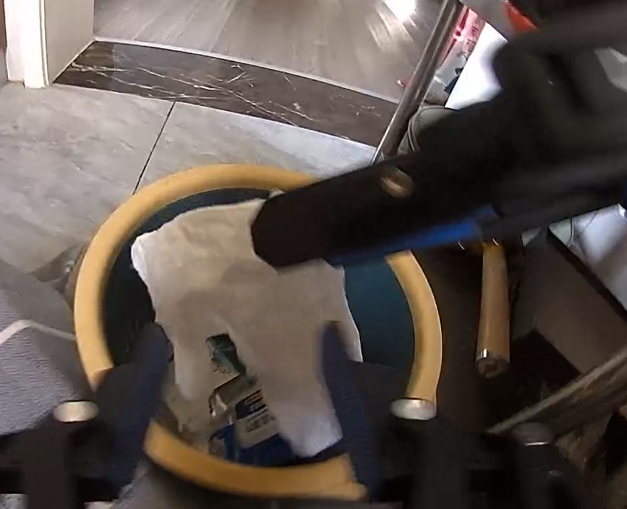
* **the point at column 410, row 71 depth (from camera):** 139 centimeters
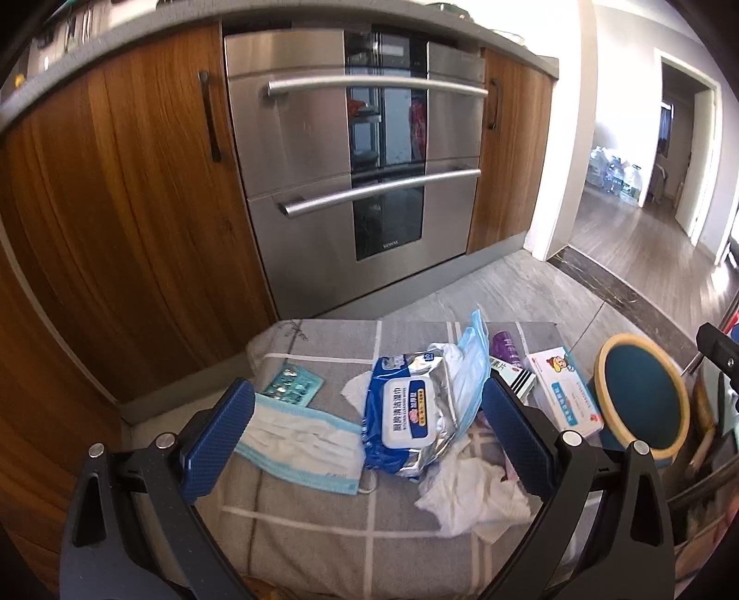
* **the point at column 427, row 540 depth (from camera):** 22 centimeters
